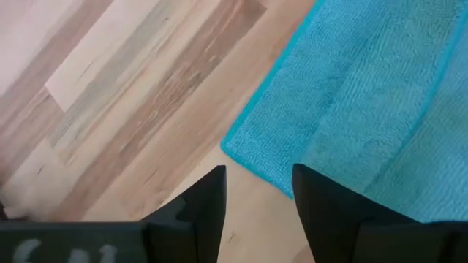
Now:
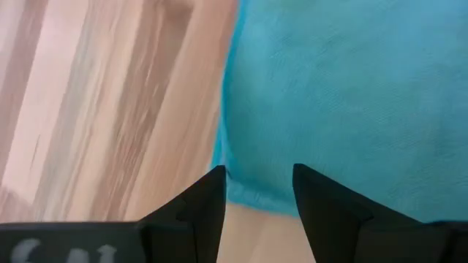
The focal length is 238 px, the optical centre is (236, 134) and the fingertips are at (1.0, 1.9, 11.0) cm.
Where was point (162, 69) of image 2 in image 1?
[223, 45]
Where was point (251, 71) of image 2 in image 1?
[292, 74]
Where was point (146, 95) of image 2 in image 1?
[202, 59]
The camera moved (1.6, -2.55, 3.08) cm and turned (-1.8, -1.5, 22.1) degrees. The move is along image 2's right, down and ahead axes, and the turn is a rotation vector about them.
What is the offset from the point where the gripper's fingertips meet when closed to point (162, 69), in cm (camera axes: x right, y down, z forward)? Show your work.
Match in image 1: (223, 45)
Lens distortion: small
Without the rotation = (223, 45) rotated by (1.8, 1.5, -22.1) degrees = (195, 47)
Parallax in x = 195 - 162 = 33 px
Pixels from centre = 195 - 236 = -41 px
Depth = (focal length × move right - pixels from centre × move ahead) / parallax = (238 × 1.6 - (-41) × 3.08) / 33 = (380.8 - (-126.28)) / 33 = 507.08 / 33 = 15.4 cm
Right of the camera = (x - centre x) × depth / focal length = (162 - 236) × 15.4 / 238 = -4.8 cm
Down from the camera = (y - centre y) × depth / focal length = (69 - 134) × 15.4 / 238 = -4.2 cm
From the fingertips = (right, down, depth) - fingertips = (-4.8, -4.2, 15.4) - (1.0, 1.9, 11.0) = (-5.8, -6.1, 4.4) cm
Would the fingertips close on that exact spot? no
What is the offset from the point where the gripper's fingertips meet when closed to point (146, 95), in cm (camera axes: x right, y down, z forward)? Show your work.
Match in image 1: (202, 59)
Lens distortion: small
Without the rotation = (202, 59) rotated by (1.8, 1.5, -22.1) degrees = (181, 69)
Parallax in x = 181 - 146 = 35 px
Pixels from centre = 181 - 236 = -55 px
Depth = (focal length × move right - pixels from centre × move ahead) / parallax = (238 × 1.6 - (-55) × 3.08) / 35 = (380.8 - (-169.4)) / 35 = 550.2 / 35 = 15.7 cm
Right of the camera = (x - centre x) × depth / focal length = (146 - 236) × 15.7 / 238 = -5.9 cm
Down from the camera = (y - centre y) × depth / focal length = (95 - 134) × 15.7 / 238 = -2.6 cm
From the fingertips = (right, down, depth) - fingertips = (-5.9, -2.6, 15.7) - (1.0, 1.9, 11.0) = (-6.9, -4.5, 4.7) cm
Would the fingertips close on that exact spot? no
